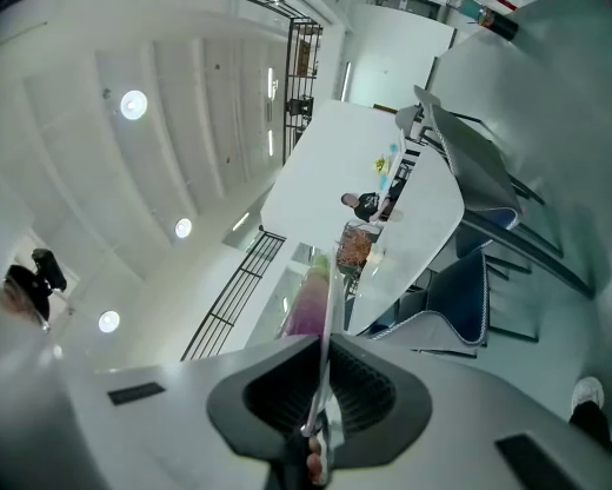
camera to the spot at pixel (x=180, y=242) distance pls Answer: 5.70 m
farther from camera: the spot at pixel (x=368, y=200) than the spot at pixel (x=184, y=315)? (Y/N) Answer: N
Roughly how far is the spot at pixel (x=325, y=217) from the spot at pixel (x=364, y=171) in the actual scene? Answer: 1.64 m
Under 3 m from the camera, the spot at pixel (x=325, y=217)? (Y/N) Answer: N
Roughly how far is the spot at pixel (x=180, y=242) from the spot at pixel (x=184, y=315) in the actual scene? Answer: 2.63 m
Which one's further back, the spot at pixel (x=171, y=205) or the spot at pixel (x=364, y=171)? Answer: the spot at pixel (x=171, y=205)
